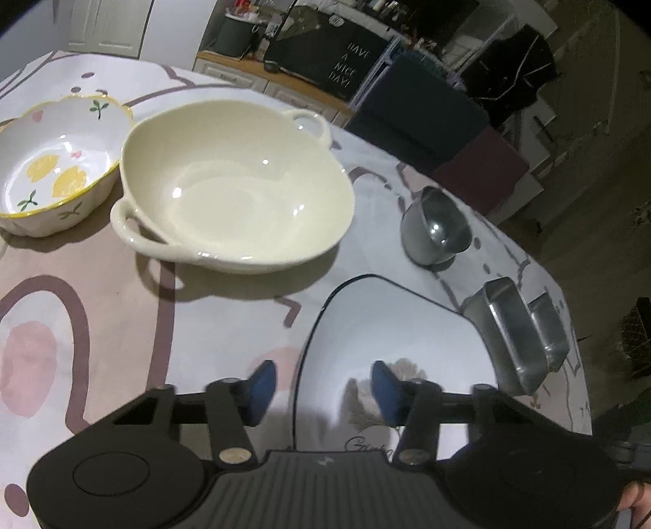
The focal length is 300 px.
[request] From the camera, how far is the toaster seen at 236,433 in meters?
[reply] Not visible.
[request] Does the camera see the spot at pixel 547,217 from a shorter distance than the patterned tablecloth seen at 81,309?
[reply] No.
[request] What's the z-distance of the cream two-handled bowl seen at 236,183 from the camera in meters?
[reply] 0.256m.
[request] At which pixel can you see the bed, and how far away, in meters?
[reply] No bed visible.
